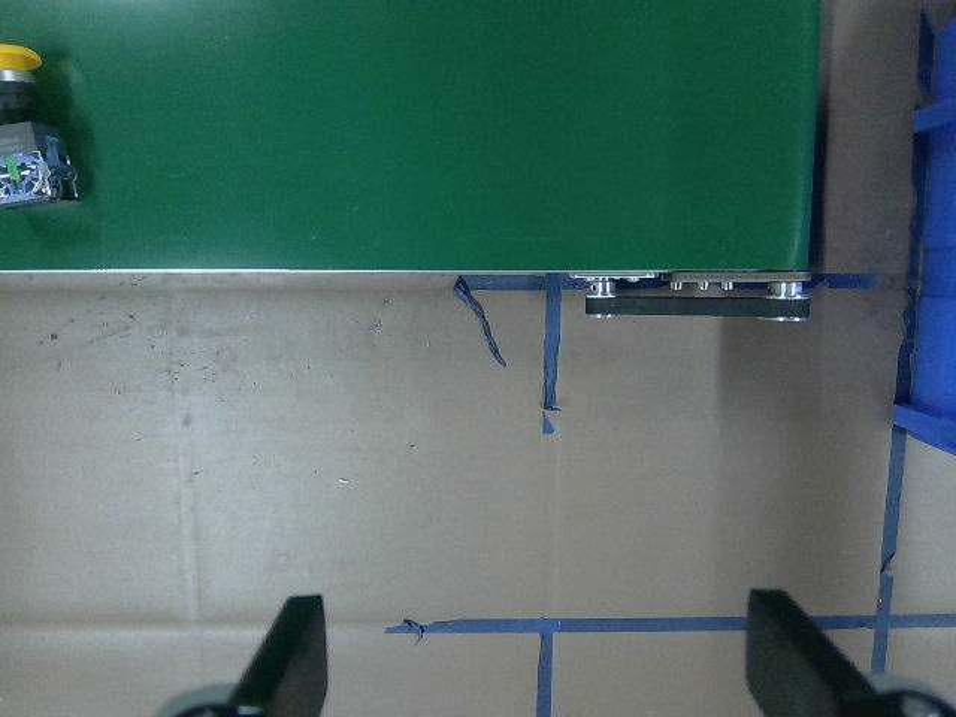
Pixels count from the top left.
gripper-frame offset to the yellow cap? left by 25.5cm, up by 19.1cm, forward by 22.0cm
